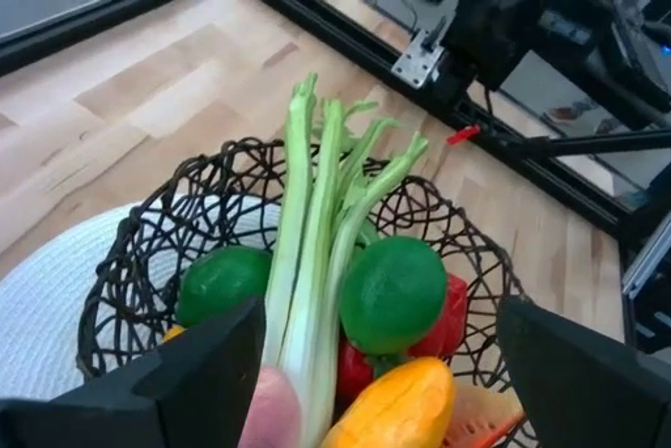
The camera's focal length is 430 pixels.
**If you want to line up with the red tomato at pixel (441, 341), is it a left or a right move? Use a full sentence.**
In this image, the red tomato at pixel (441, 341) sits on the gripper's right.

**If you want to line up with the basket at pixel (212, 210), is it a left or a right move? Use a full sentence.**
In this image, the basket at pixel (212, 210) sits on the gripper's left.

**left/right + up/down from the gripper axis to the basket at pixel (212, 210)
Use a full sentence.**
The in-plane displacement from the gripper axis to the basket at pixel (212, 210) amounts to 11.2cm left and 3.4cm down.

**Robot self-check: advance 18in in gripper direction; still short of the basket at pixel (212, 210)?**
No

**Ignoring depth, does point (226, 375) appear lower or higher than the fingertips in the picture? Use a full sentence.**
Point (226, 375) is lower in the picture.

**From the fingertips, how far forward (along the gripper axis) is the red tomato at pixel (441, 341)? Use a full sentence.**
In the pointing direction, the distance still to close between the jaws and the red tomato at pixel (441, 341) is 17.7cm.

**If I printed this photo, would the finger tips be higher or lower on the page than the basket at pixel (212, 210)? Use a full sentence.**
The finger tips are lower in the photo.

